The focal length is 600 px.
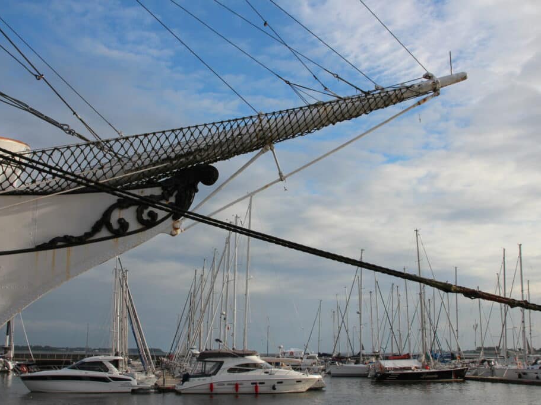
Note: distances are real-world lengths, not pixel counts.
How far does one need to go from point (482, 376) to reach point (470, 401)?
20.2 metres

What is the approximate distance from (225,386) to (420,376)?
2131 centimetres

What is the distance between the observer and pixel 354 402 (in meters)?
34.4

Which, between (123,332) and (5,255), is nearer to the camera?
(5,255)

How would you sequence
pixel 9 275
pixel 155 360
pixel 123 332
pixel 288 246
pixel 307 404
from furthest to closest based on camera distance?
pixel 155 360 → pixel 123 332 → pixel 307 404 → pixel 9 275 → pixel 288 246

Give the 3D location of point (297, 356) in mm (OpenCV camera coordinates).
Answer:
(2877, 16216, 63556)

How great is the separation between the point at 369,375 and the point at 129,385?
3005 centimetres

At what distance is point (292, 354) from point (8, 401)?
34815mm

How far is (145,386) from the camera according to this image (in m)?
37.3

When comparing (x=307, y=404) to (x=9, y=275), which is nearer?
(x=9, y=275)

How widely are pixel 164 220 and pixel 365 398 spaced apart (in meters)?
30.5

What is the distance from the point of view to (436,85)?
11.1m

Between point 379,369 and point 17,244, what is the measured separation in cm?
4650

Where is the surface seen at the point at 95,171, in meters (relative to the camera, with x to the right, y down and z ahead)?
(-2.95, -0.52, 10.13)

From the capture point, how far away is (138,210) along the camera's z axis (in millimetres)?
10074

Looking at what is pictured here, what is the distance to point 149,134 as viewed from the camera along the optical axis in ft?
34.0

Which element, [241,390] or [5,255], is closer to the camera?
[5,255]

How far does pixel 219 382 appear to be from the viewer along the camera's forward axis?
34.4 meters

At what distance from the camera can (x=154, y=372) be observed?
1666 inches

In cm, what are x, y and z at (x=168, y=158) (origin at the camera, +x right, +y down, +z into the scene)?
(-174, -76, 1030)

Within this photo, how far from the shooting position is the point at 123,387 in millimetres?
35768

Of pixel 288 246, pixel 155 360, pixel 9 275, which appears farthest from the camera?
pixel 155 360

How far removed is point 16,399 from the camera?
112 feet
